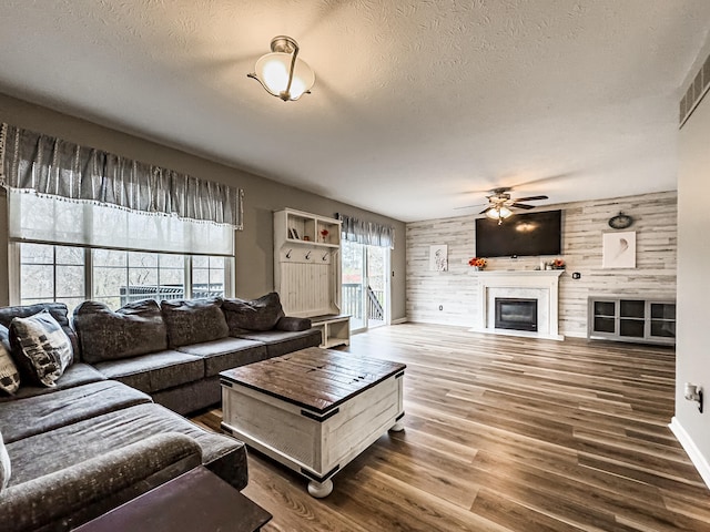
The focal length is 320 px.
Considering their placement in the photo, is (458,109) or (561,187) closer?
(458,109)

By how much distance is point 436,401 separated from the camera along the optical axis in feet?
9.30

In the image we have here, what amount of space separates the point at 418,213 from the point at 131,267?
5.07 metres

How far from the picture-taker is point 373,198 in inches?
212

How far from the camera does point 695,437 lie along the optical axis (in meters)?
1.97

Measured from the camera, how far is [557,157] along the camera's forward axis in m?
3.49

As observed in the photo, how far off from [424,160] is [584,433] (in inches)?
112

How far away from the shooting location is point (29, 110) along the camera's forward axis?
7.86 ft

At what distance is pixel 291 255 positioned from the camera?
180 inches

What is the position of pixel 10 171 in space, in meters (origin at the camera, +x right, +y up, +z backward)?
(-2.47, 0.68, -2.28)

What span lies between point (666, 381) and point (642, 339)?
76.1 inches

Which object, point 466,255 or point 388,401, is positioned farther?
point 466,255

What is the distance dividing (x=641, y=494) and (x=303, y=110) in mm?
3173

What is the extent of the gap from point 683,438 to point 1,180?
4.99 m

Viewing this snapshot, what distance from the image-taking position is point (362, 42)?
177 centimetres

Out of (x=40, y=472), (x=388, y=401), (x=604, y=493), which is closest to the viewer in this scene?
(x=40, y=472)

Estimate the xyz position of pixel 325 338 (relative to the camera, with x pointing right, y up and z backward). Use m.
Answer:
(-0.42, -1.05, -4.57)

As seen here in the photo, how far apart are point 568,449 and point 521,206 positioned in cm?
318

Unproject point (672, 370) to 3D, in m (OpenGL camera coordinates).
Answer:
(3.66, -1.21, -3.66)

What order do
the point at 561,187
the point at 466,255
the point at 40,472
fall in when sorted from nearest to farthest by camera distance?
the point at 40,472 < the point at 561,187 < the point at 466,255

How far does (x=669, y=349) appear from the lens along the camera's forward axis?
464 cm

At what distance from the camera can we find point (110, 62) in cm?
192

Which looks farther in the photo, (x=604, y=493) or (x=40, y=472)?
(x=604, y=493)
